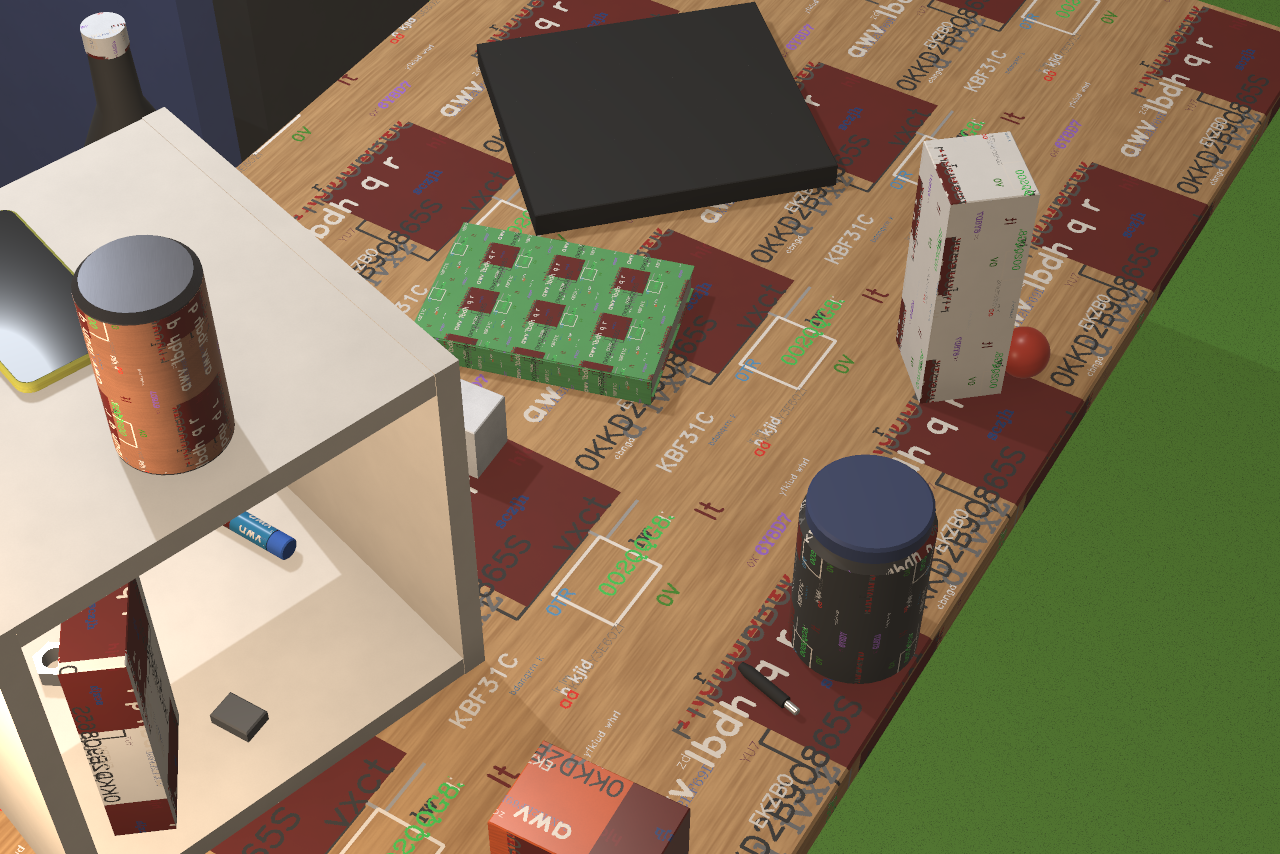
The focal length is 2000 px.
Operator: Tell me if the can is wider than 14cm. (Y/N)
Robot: N
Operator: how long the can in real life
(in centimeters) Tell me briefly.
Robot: Around 13cm long.
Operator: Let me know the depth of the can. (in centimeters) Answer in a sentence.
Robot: The can sits about 101cm away.
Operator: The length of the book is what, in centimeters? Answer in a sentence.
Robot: It comes to about 20cm.
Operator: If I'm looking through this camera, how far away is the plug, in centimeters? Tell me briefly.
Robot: Close to 134cm.
